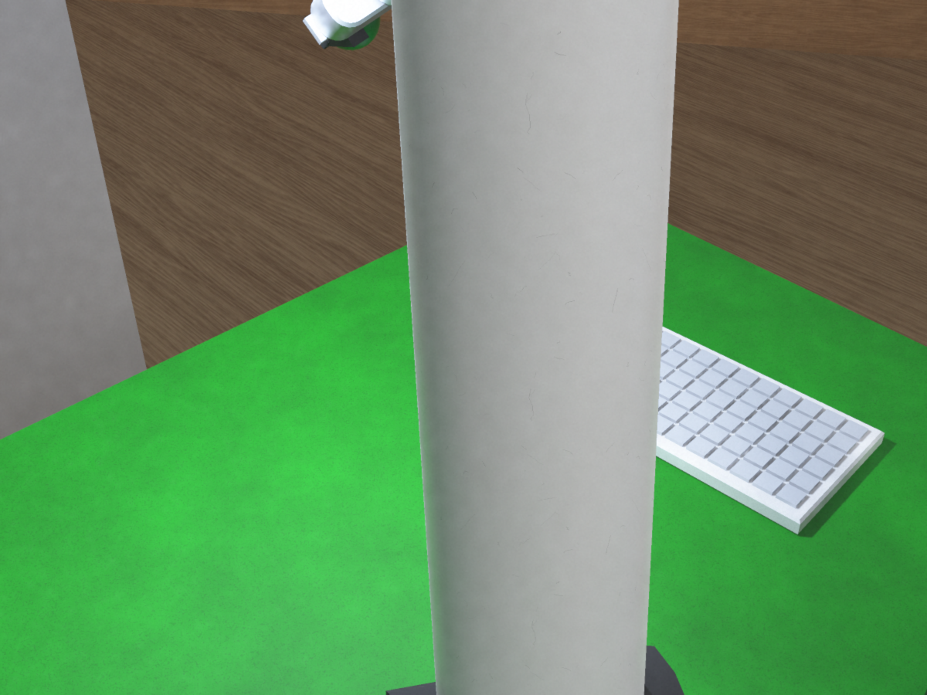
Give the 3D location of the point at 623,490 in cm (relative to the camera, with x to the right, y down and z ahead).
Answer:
(4.8, 4.4, 33.8)

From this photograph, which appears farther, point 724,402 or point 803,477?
point 724,402

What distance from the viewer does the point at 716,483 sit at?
817 millimetres

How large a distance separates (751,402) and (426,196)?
626 mm

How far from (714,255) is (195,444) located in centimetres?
52.6

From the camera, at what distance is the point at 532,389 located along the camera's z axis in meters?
0.31

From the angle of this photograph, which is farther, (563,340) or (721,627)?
(721,627)

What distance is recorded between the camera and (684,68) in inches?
148.22

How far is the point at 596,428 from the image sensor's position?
12.64 inches

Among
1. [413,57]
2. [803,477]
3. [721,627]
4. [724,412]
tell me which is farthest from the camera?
[724,412]

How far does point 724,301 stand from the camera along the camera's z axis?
1016 millimetres

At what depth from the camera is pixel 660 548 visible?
0.78 meters

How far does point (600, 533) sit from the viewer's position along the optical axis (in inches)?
13.37

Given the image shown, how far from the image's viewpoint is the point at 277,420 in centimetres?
88.5

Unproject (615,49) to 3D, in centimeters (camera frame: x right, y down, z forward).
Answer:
(3.7, -7.3, 27.3)

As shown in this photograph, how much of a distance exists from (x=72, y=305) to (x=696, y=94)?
2280 mm

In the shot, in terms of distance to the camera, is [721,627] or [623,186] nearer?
[623,186]

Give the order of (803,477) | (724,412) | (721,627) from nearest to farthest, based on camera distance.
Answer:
(721,627), (803,477), (724,412)

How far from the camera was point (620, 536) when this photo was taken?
345 millimetres

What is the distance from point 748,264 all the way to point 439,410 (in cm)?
79.0

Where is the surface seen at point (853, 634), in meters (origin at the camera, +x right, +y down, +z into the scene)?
(0.251, 0.185, 0.717)

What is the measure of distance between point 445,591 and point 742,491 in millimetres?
484

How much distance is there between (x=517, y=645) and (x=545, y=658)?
10 mm
